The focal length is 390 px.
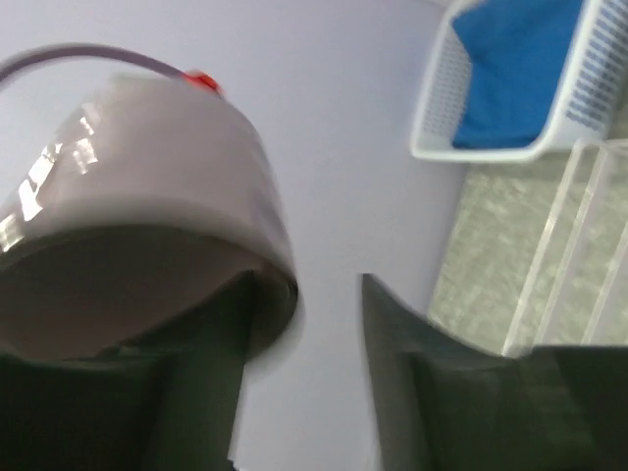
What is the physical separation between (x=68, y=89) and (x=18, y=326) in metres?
0.634

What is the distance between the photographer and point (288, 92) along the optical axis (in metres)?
0.664

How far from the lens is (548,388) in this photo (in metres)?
0.032

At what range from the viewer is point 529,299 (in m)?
0.509

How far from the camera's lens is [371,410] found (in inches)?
32.71

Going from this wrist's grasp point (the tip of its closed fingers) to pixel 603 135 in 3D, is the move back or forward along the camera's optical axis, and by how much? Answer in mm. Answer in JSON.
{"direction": "forward", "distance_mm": 285}

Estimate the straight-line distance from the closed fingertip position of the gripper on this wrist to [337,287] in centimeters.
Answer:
61.2

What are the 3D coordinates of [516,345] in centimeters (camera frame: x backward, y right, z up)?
(-51.5, 26.3, -15.2)

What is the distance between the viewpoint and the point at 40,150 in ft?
2.025

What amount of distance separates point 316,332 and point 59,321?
2.190 ft

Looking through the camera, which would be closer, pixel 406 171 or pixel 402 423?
pixel 402 423

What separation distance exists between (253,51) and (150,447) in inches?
26.54

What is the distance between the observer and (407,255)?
765mm

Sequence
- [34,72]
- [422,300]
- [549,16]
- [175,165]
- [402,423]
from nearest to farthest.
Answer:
[402,423], [175,165], [549,16], [34,72], [422,300]

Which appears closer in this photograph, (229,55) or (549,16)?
(549,16)

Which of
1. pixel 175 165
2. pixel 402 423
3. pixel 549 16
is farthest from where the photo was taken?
pixel 549 16

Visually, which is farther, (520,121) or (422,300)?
(422,300)

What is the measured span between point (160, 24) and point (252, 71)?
0.158m

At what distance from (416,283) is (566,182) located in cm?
35.9

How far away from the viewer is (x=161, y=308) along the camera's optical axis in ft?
0.475

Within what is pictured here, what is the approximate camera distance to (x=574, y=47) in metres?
0.375

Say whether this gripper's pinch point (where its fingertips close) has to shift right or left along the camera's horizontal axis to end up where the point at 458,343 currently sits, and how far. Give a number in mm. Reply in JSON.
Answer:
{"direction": "right", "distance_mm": 34}

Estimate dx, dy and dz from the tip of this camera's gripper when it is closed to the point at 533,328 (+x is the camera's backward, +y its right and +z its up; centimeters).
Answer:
(-34.5, 27.9, -10.4)

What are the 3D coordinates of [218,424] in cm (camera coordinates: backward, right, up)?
(-9.5, -2.6, -4.8)

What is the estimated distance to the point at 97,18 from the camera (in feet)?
1.939

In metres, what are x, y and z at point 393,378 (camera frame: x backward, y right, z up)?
(-0.082, 0.015, -0.031)

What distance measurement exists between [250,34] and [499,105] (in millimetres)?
414
